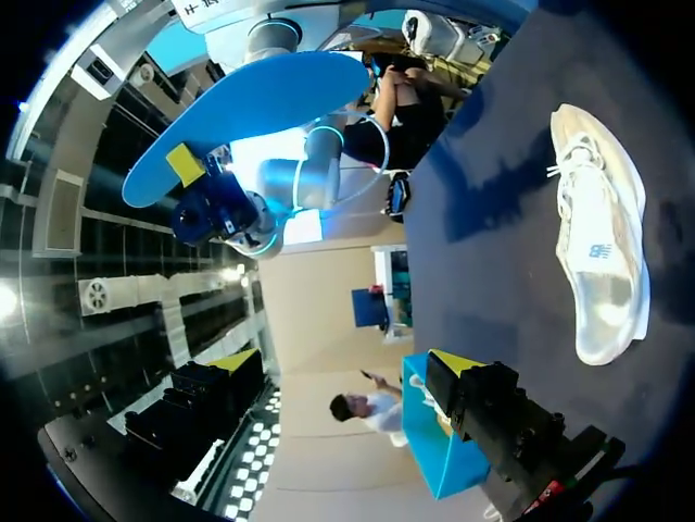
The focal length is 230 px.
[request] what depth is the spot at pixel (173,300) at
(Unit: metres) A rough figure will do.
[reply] Around 4.00 metres.
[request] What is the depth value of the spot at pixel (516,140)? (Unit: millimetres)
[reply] That's 271 millimetres.
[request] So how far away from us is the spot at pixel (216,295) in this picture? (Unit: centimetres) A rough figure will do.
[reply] Roughly 573 centimetres.
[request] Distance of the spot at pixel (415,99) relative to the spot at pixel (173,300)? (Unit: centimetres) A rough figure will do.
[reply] That's roughly 543 centimetres.
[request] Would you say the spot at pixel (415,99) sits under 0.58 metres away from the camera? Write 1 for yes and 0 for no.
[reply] 0
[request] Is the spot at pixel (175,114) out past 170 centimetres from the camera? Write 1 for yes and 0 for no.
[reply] 1
